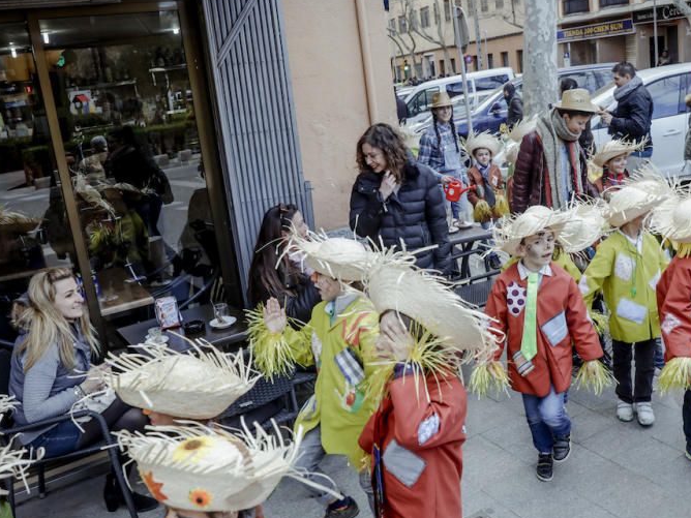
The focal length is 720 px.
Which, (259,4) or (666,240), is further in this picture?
(259,4)

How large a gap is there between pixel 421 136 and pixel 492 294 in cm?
501

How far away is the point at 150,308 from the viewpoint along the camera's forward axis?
6042mm

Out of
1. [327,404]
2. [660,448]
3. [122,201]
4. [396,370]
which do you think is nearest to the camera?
[396,370]

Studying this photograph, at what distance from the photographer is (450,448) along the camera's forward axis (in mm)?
2738

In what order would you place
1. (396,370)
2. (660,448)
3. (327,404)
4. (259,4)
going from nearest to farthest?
(396,370)
(327,404)
(660,448)
(259,4)

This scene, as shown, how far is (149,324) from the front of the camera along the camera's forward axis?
518 cm

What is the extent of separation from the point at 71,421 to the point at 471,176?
5204 millimetres

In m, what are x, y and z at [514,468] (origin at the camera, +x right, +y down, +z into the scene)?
(1.00, 1.24, 4.18)

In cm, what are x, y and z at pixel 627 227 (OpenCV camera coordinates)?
(172, -19, 427)

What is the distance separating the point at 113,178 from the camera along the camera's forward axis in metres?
6.38

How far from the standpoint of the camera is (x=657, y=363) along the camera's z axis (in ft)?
16.2

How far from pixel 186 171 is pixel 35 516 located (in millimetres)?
2819

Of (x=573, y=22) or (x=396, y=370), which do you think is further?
(x=573, y=22)

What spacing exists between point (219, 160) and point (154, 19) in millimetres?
1162

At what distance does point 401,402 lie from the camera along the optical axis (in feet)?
8.66

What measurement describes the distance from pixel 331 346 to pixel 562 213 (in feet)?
4.85

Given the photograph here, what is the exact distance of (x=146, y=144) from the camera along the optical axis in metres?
6.41

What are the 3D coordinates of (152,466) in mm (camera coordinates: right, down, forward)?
(-553, 599, 2114)

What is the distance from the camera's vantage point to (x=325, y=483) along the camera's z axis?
4192 millimetres

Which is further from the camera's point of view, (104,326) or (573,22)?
(573,22)

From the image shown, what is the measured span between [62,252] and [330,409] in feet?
11.8

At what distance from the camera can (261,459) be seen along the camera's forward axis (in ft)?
6.89
